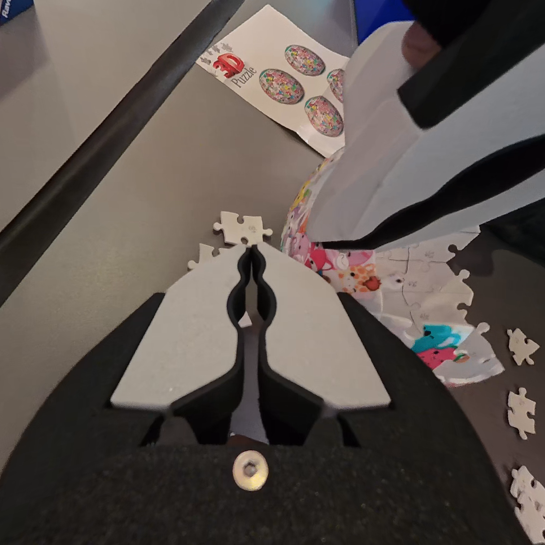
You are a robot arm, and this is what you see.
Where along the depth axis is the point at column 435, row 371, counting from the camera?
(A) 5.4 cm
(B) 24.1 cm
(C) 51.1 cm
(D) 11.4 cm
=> D
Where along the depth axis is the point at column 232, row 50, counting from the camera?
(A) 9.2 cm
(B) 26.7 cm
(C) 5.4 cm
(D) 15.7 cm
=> B
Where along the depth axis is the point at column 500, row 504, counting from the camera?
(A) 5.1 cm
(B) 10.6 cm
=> A
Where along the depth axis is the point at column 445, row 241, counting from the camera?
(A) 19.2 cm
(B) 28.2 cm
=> A
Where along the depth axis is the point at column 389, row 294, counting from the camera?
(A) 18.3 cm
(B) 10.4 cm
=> B
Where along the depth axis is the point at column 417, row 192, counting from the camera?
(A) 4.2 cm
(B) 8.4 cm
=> B
